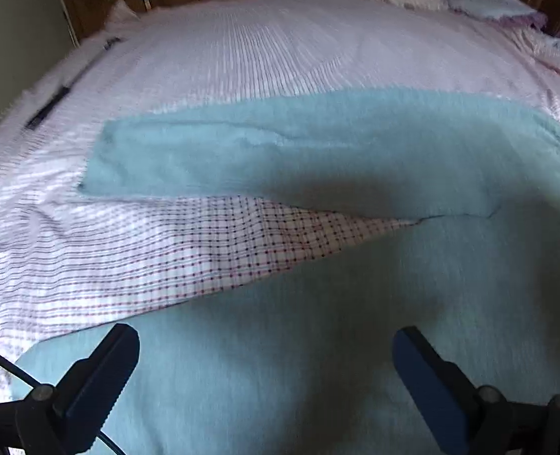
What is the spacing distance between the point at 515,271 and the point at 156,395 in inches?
10.29

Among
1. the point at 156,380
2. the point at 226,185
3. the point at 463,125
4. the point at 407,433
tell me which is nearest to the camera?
the point at 407,433

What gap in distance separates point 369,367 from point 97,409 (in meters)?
0.141

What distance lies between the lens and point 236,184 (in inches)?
9.66

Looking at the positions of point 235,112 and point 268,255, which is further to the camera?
point 235,112

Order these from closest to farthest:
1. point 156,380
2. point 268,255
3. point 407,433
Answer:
1. point 407,433
2. point 156,380
3. point 268,255

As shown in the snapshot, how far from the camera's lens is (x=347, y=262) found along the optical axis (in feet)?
0.608

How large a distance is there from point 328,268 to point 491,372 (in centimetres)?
13.3

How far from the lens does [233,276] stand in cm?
18.6

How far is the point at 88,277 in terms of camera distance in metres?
0.195

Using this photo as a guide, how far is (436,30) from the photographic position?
1.814 feet

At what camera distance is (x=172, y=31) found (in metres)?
0.712

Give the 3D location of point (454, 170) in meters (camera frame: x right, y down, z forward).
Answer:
(0.157, -0.052, 0.241)

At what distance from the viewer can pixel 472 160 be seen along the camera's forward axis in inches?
9.78

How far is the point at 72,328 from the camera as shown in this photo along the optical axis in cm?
17.3

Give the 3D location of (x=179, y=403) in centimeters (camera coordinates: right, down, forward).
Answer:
(-5.7, 10.1, 14.9)

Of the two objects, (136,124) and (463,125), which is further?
(136,124)

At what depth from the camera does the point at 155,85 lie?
41.5cm

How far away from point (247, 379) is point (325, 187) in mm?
149

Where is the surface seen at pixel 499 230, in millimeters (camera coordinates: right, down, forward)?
(175, 1, 199)

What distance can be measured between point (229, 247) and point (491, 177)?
241 millimetres

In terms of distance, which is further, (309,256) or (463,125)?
(463,125)

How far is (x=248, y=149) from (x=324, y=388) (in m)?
0.208
